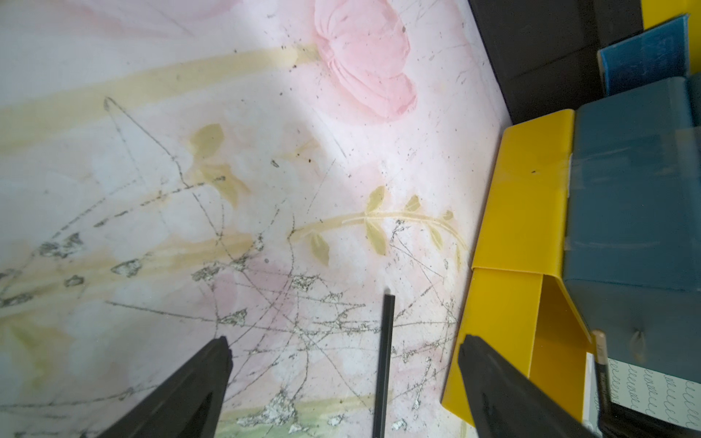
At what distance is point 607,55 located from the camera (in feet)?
0.851

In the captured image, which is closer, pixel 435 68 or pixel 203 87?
pixel 203 87

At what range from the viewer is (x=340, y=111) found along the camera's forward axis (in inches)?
6.74

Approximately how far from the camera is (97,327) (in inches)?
3.61

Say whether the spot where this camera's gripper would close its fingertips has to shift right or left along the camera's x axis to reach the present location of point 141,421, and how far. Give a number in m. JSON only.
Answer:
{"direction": "left", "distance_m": 0.049}

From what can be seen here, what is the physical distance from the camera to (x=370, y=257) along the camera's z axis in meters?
0.179

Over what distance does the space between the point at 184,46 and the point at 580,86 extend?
1.343 ft

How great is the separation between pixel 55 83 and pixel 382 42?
0.197 meters

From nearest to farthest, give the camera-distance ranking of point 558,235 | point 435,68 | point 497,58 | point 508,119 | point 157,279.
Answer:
1. point 157,279
2. point 558,235
3. point 435,68
4. point 497,58
5. point 508,119

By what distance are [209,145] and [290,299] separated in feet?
0.283

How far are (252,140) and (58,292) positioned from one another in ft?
0.306

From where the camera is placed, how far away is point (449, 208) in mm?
251

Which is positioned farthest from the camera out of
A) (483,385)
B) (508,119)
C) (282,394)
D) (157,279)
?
(508,119)

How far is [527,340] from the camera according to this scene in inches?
7.73

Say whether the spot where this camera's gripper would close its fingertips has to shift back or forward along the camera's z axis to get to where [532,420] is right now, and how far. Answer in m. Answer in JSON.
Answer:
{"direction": "back", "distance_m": 0.034}

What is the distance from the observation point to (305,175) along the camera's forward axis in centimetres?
15.1

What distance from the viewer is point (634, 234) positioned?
0.181 metres

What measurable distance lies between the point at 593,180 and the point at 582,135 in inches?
2.49

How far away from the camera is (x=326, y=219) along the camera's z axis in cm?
15.8

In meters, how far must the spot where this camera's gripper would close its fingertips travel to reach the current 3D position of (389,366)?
0.103

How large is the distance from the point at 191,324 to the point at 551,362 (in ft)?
1.347

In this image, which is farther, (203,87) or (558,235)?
(558,235)

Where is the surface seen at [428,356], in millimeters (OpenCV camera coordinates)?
(71, 116, 212)

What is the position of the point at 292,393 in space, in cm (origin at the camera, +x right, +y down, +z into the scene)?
(-2.9, 9.3, 13.6)

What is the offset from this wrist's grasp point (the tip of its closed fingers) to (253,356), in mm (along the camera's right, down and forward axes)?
(-47, 18, 30)

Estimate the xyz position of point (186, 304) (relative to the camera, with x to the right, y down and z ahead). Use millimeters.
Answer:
(-71, 38, 109)

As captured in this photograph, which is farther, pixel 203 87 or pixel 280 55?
pixel 280 55
